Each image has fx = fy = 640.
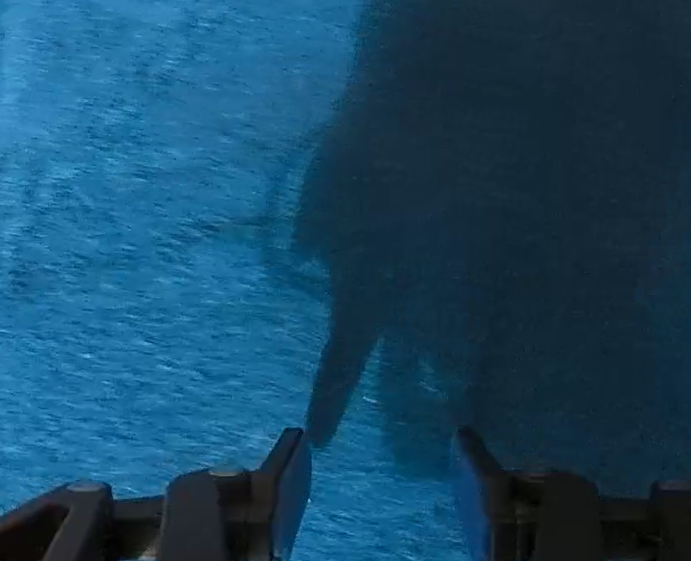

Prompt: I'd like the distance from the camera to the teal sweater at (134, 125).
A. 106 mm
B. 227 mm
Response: B. 227 mm

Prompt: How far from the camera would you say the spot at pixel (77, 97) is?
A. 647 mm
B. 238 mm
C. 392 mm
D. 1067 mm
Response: B. 238 mm

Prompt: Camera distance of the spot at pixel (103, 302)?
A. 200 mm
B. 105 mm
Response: A. 200 mm

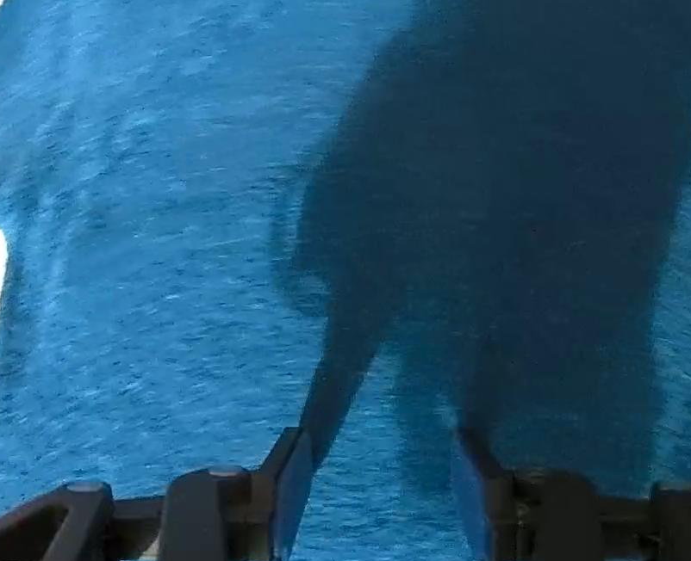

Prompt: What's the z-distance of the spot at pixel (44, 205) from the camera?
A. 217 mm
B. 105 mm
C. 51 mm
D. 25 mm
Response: A. 217 mm

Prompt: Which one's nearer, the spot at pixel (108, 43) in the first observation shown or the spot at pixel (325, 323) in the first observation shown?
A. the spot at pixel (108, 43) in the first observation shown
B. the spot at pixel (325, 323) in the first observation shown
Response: B. the spot at pixel (325, 323) in the first observation shown

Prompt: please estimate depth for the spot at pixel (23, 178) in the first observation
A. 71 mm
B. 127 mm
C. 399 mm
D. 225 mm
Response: D. 225 mm

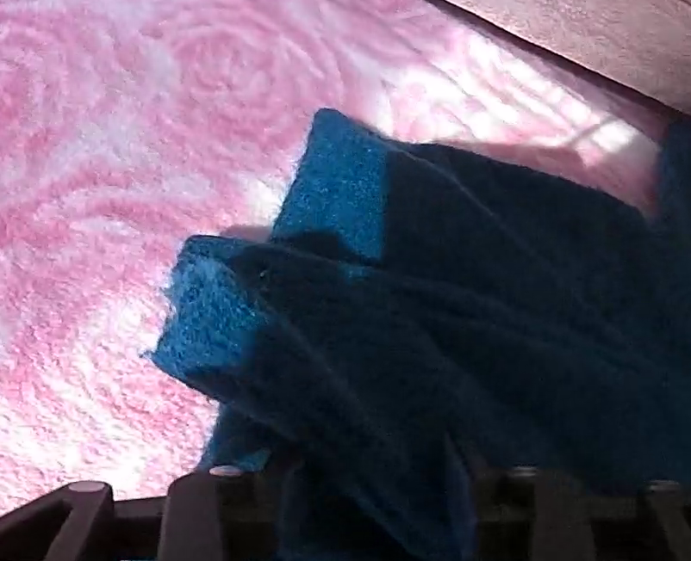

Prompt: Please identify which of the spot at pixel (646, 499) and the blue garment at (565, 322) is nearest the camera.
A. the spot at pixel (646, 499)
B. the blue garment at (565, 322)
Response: A. the spot at pixel (646, 499)

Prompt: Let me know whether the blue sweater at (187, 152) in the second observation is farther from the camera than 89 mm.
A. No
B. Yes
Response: B. Yes

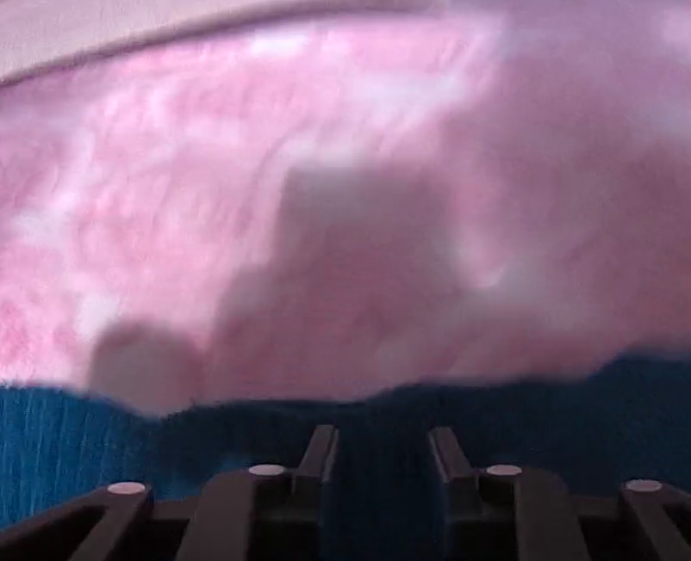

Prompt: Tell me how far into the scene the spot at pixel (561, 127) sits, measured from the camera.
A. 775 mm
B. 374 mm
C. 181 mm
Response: B. 374 mm

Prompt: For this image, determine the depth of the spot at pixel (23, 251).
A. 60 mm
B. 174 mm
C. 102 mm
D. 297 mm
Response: D. 297 mm

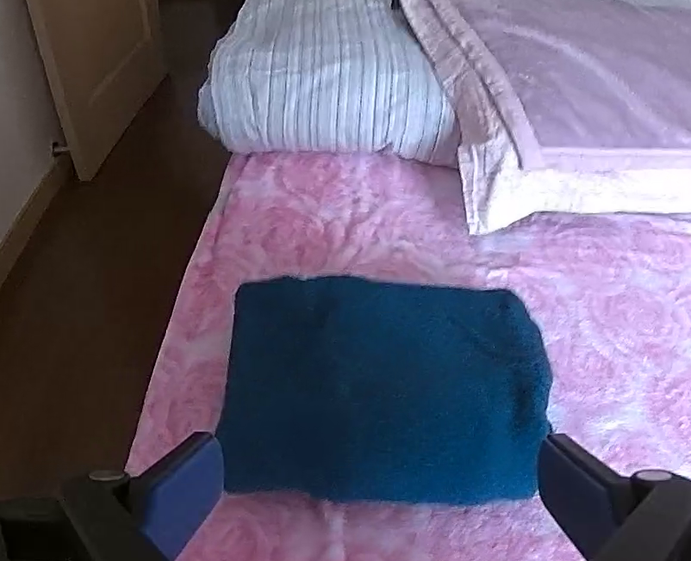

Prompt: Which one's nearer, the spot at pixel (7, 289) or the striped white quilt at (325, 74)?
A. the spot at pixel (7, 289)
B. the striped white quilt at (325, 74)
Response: B. the striped white quilt at (325, 74)

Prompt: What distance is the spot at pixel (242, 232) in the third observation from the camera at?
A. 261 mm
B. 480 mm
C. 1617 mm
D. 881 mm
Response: A. 261 mm

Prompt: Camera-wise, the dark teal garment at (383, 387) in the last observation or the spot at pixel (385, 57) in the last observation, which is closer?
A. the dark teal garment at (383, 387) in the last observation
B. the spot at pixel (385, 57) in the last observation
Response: A. the dark teal garment at (383, 387) in the last observation

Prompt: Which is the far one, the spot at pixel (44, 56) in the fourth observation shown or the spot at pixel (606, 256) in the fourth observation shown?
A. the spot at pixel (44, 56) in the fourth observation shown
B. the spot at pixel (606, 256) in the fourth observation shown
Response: A. the spot at pixel (44, 56) in the fourth observation shown

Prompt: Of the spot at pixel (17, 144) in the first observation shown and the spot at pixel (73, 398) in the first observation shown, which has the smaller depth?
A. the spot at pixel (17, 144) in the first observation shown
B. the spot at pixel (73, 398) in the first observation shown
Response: B. the spot at pixel (73, 398) in the first observation shown

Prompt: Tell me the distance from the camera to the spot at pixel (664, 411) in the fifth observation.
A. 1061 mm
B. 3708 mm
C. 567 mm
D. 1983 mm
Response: C. 567 mm

